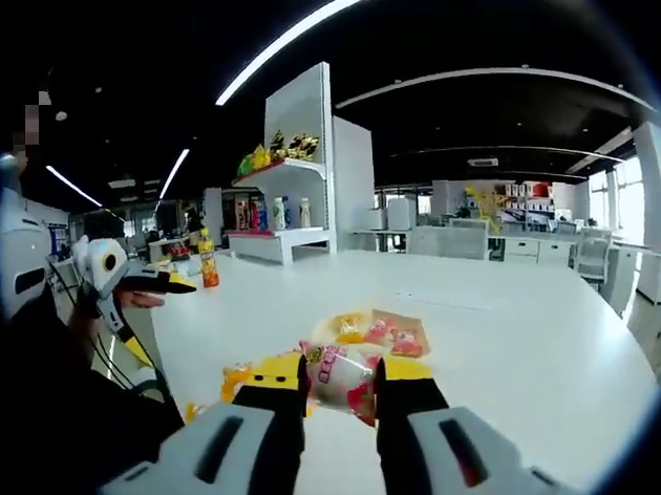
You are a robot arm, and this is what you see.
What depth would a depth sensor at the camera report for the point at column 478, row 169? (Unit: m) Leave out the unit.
4.99

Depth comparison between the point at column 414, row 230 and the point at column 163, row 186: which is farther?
point at column 163, row 186

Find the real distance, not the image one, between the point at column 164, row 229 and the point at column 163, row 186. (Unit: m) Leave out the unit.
1.25

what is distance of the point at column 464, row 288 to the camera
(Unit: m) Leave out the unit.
0.59

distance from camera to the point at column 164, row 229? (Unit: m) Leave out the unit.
5.05

